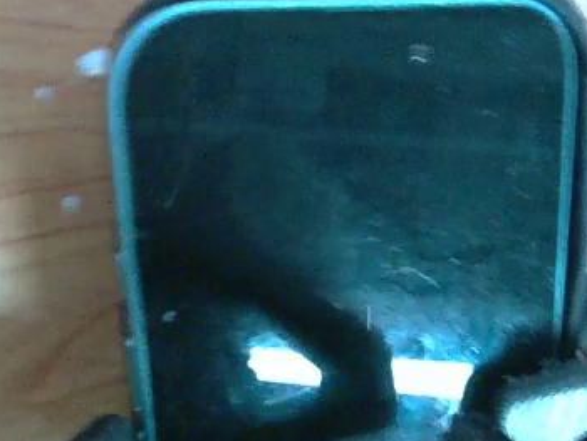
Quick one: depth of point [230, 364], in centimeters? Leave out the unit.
9.6
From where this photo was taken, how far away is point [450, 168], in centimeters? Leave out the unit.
9.6
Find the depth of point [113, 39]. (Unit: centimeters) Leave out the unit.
9.7
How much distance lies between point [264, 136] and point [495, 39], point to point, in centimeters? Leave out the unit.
3.5
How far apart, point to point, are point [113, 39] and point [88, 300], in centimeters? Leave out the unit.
4.0
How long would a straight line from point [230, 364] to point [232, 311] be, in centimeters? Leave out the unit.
0.8
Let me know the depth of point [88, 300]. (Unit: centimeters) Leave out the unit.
10.2
